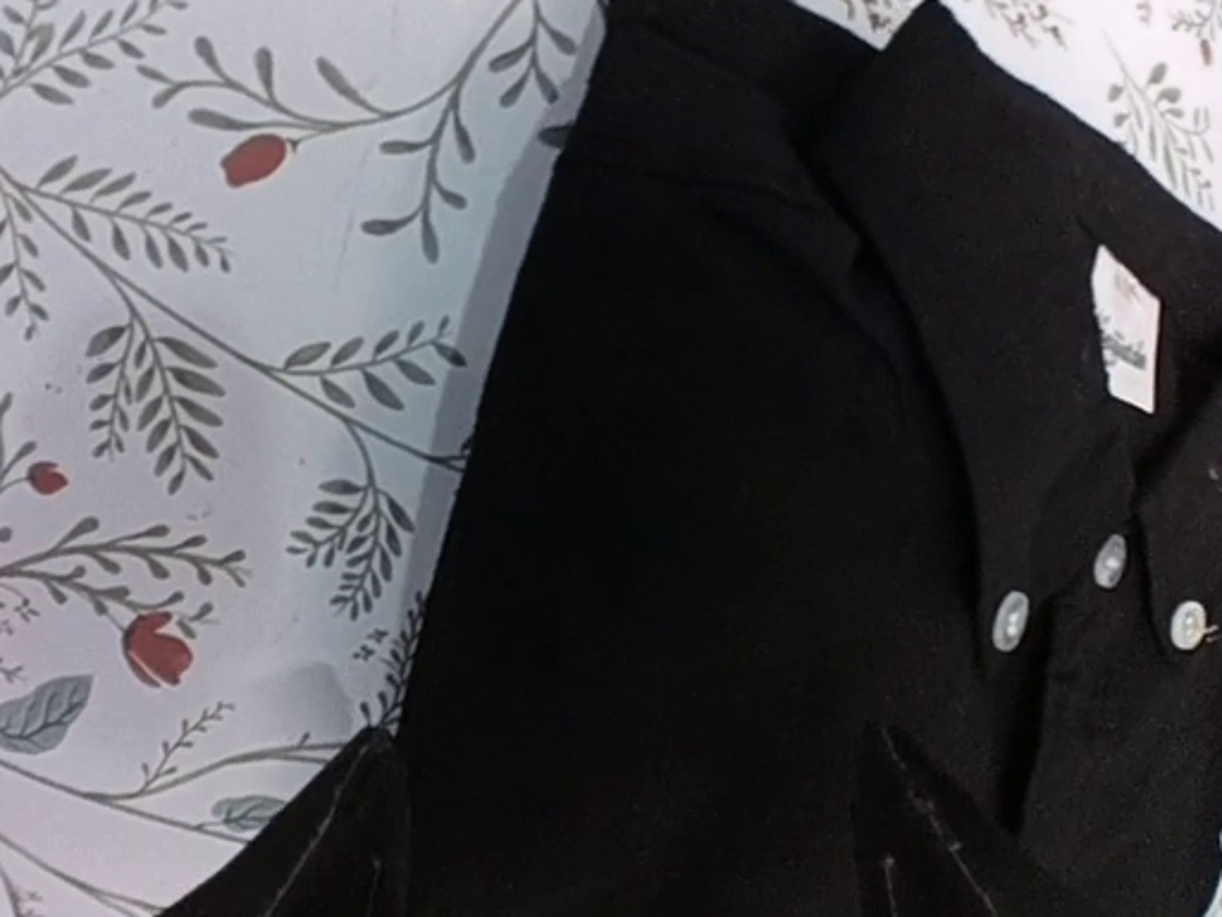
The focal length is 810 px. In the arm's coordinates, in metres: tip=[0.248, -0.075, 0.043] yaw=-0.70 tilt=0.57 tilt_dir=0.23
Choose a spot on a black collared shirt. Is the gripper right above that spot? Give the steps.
Black collared shirt: at (805, 428)
Spot straight below the gripper: (563, 682)
Gap right in the image ≈ 0.039 m
Gap up in the image ≈ 0.041 m
Image right, in the arm's axes = (cos(yaw), sin(yaw)) = (cos(-0.70), sin(-0.70)) = (0.765, -0.644)
Image up, in the arm's axes = (-sin(yaw), cos(yaw)) = (0.644, 0.765)
Move = gap right * image right + gap up * image up = 0.039 * (0.765, -0.644) + 0.041 * (0.644, 0.765) = (0.056, 0.006) m
Target = tip + move = (0.248, -0.075) + (0.056, 0.006) = (0.304, -0.069) m
Length of the move = sqrt(0.056^2 + 0.006^2) = 0.056 m
Lined up (within 0.02 m)? 0.056 >= 0.02, so no
